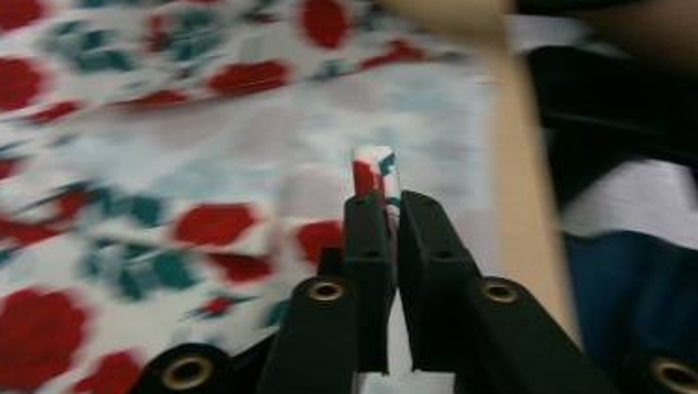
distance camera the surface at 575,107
0.247 m

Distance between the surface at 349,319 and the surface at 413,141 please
0.156 m

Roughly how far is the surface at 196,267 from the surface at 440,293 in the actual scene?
0.107 m

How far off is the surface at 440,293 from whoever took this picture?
0.075 m

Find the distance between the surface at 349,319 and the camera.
0.062 m

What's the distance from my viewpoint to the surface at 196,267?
0.152 m

